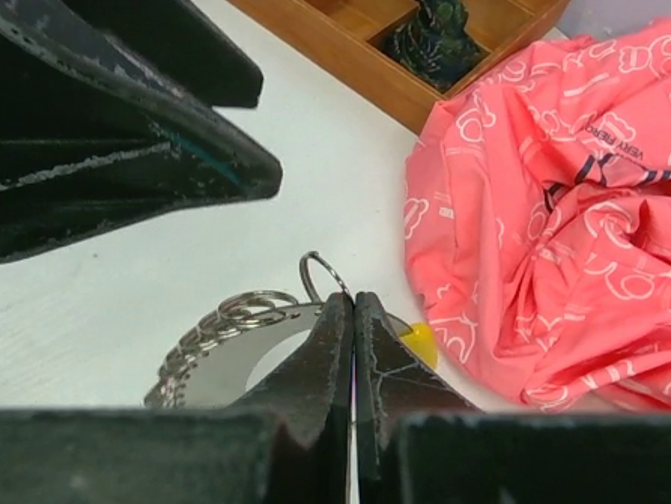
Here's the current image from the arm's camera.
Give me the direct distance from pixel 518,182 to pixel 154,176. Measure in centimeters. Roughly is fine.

34cm

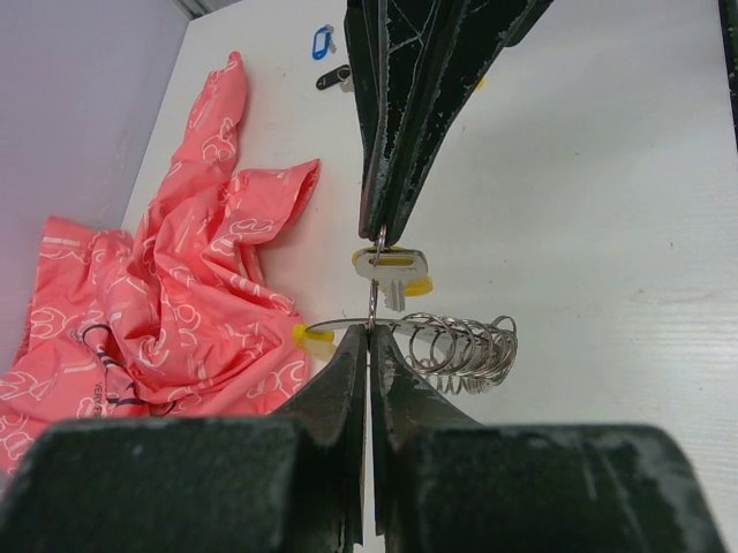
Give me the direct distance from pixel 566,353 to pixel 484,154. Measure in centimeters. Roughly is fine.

19cm

